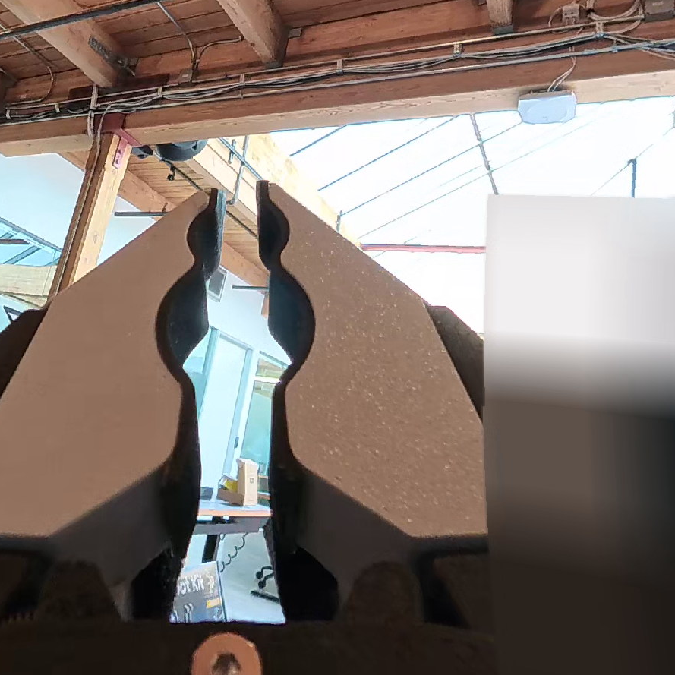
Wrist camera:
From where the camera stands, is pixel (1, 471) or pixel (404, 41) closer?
Pixel (1, 471)
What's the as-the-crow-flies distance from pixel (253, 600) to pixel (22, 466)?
~17.8 ft
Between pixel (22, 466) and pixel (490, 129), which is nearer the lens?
Pixel (22, 466)
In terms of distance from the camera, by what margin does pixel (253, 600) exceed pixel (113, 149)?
~4.3 ft
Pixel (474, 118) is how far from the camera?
~15.7 ft
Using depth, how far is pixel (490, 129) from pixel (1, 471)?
~17.4 ft
